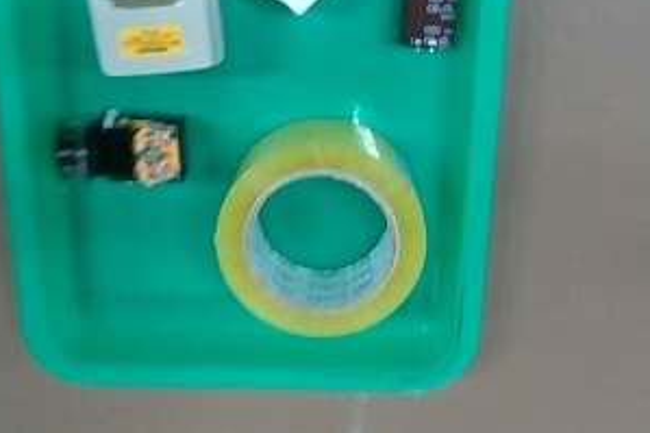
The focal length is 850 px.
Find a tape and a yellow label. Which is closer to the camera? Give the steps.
Tape: at (311, 301), depth: about 46.6 cm
Yellow label: at (157, 40), depth: about 40.7 cm
Depths: 40.7 < 46.6
Closer: yellow label
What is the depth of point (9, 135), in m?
0.444
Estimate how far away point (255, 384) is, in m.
0.498
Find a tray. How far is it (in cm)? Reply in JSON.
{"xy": [122, 299], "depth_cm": 51.0}
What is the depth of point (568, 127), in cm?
47.2
